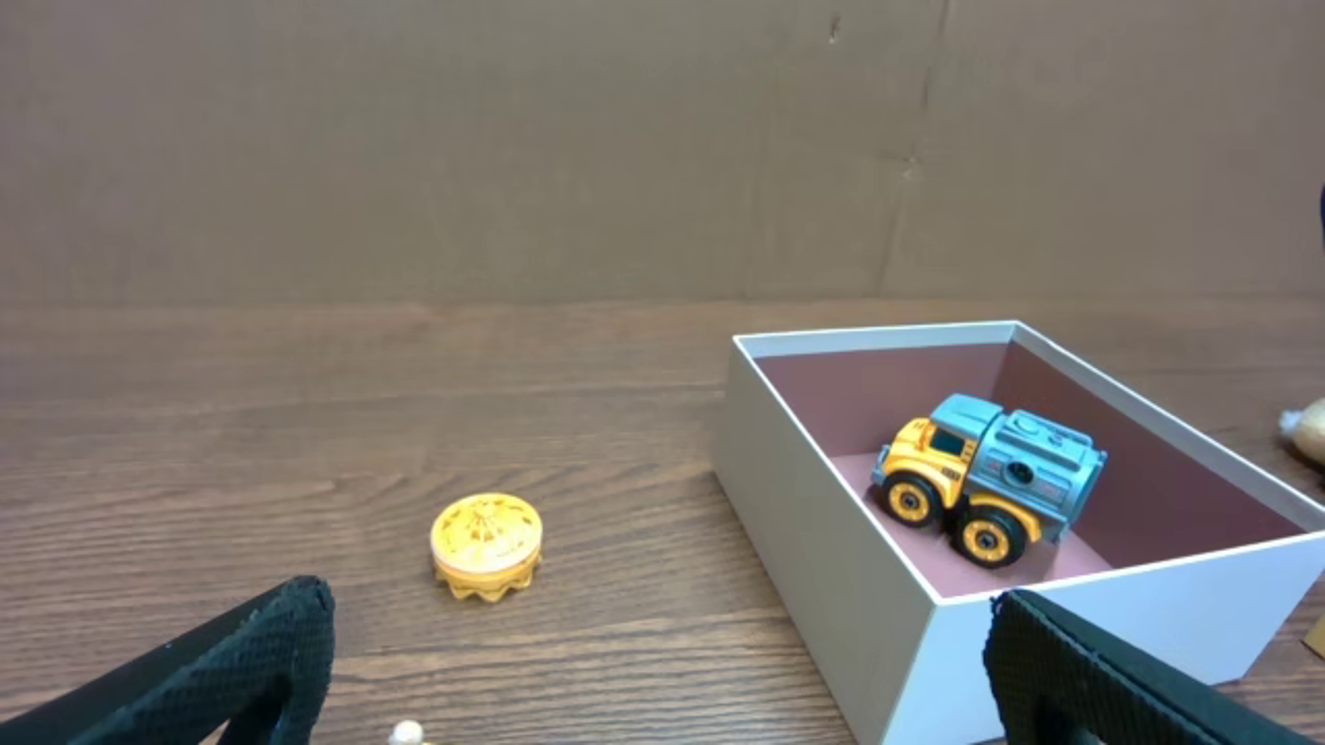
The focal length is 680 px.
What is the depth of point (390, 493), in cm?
37.1
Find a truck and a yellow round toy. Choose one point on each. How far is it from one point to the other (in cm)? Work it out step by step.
Truck: at (986, 472), depth ≈ 34.4 cm
Yellow round toy: at (489, 526), depth ≈ 31.7 cm
Difference across the image ≈ 24.9 cm
Depth difference = 34.4 − 31.7 = 2.7 cm
Distance = √(difference across the image² + depth difference²) = √(24.9² + 2.7²) = 25.0 cm
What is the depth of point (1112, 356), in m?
0.599
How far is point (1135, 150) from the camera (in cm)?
65.1
